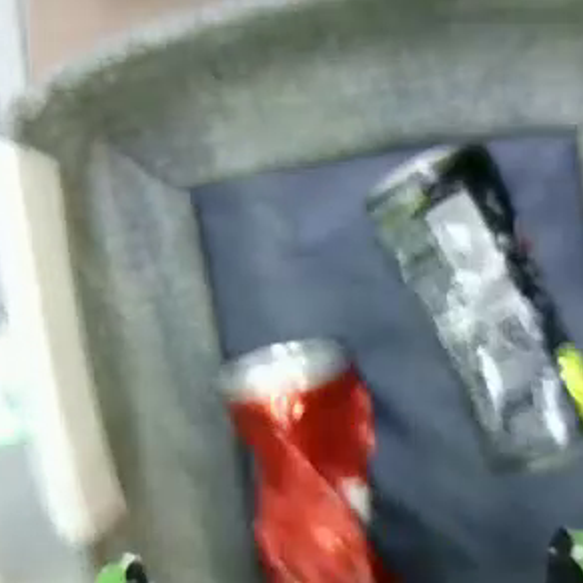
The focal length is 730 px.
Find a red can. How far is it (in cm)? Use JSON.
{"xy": [315, 523], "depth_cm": 27.2}
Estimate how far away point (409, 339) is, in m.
0.294
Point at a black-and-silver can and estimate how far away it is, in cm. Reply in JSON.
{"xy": [479, 301], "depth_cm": 25.0}
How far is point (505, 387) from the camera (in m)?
0.252
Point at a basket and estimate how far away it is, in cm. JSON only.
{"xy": [379, 21], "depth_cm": 22.1}
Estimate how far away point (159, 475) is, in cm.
30.9
